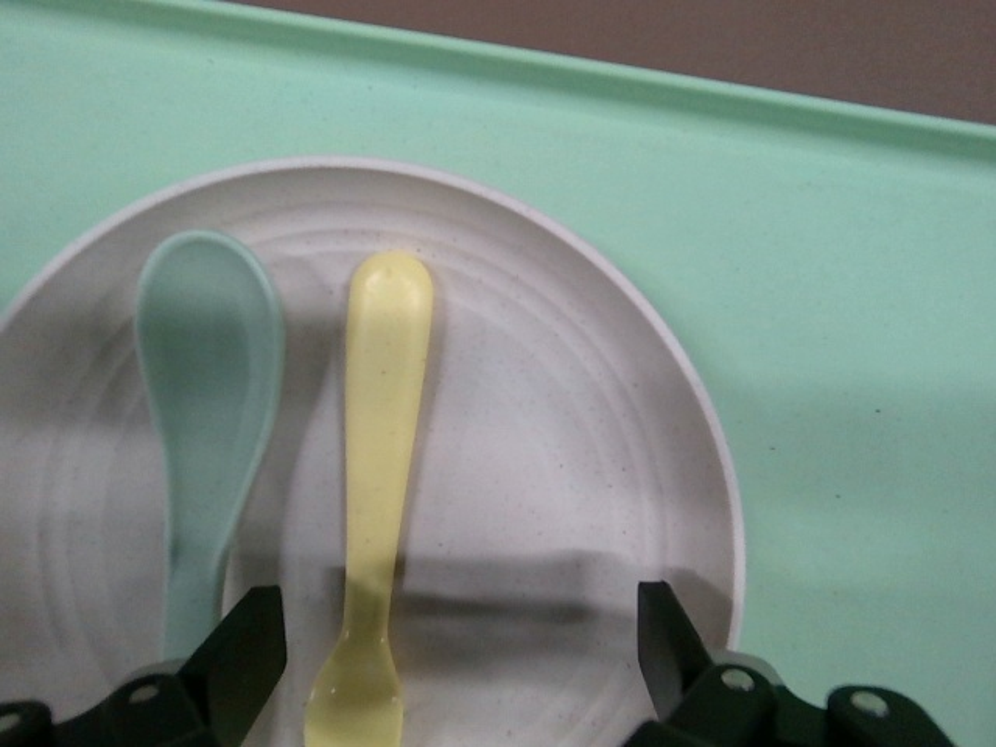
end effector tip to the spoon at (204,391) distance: 3.4 inches
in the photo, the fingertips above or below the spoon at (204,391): below
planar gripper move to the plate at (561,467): 1.1 inches to the right, 1.3 inches up
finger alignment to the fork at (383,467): 0.8 inches to the left, 1.5 inches up
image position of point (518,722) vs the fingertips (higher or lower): lower
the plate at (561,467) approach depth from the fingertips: 0.2 inches
